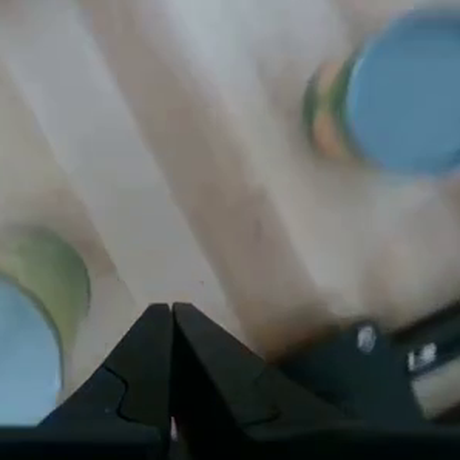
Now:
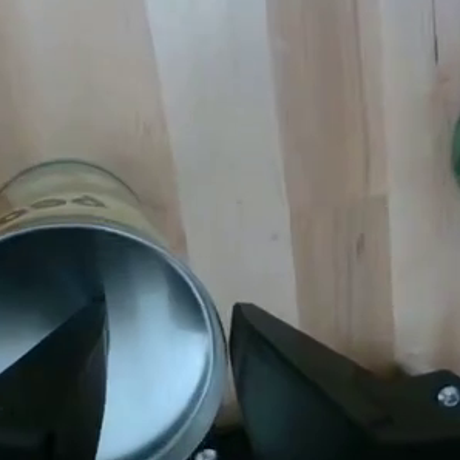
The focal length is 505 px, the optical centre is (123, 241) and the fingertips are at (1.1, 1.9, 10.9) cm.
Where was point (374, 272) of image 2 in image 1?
[279, 252]
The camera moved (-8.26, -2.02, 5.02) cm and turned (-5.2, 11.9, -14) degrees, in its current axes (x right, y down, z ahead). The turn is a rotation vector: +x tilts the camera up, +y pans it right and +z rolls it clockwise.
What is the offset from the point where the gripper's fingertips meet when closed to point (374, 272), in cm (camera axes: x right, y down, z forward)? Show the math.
In image 1: (279, 252)
Lens distortion: small
Corrected for the turn = (279, 252) rotated by (5.2, -11.9, 14) degrees = (169, 230)
Shift in x = 169 − 374 = -205 px
Pixels from centre = 169 − 123 = 46 px
Depth = (focal length × move right − pixels from centre × move ahead) / shift = (505 × (-8.26) − 46 × 5.02) / (-205) = (-4171.3 − 230.92) / (-205) = -4402.22 / (-205) = 21.5 cm
Right of the camera = (x − centre x) × depth / focal length = (374 − 123) × 21.5 / 505 = 10.7 cm
Down from the camera = (y − centre y) × depth / focal length = (272 − 241) × 21.5 / 505 = 1.3 cm
From the fingertips = (right, down, depth) − fingertips = (10.7, 1.3, 21.5) − (1.1, 1.9, 10.9) = (9.6, -0.6, 10.6) cm
Between the fingers? no
